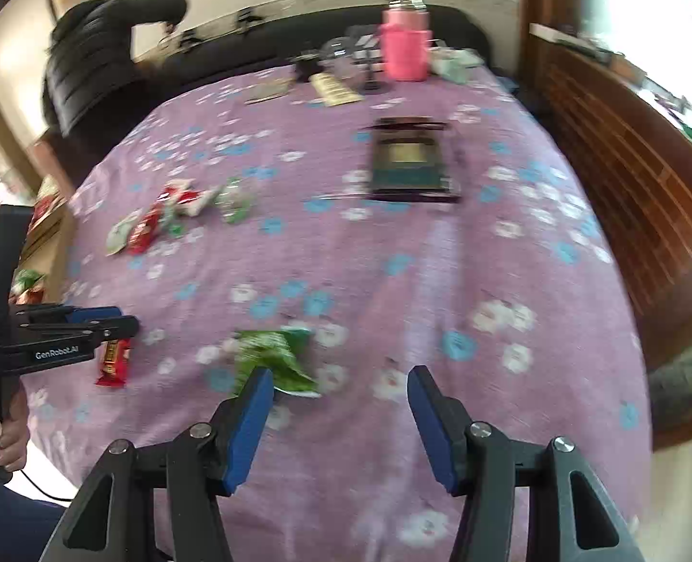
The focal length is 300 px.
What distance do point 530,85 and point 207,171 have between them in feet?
4.644

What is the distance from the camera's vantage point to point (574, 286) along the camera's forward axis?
18.1cm

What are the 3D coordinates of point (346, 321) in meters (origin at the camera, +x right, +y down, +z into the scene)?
(0.001, 0.027, 0.198)

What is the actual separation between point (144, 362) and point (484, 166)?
365 mm

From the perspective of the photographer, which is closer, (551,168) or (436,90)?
(551,168)

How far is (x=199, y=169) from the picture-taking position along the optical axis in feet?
1.155

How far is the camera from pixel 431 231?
0.231m

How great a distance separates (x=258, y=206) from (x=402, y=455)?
0.835ft

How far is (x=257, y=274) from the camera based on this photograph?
0.234 metres

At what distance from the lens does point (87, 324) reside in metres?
0.148

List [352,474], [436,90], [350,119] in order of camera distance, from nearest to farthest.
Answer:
[352,474] → [350,119] → [436,90]

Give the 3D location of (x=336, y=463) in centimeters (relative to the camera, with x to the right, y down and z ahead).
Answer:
(-0.5, 10.3, 14.4)

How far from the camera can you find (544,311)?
175 mm

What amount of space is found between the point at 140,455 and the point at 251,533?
11.0 centimetres

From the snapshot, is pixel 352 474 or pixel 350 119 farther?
pixel 350 119

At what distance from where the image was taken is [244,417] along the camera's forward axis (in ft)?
0.264

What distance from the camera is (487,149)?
10.84 inches

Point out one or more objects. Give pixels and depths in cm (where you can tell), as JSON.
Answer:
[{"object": "red packet", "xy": [114, 358], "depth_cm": 18.3}, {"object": "green snack packet", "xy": [275, 358], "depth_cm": 16.4}, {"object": "dark jacket", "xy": [101, 65]}]
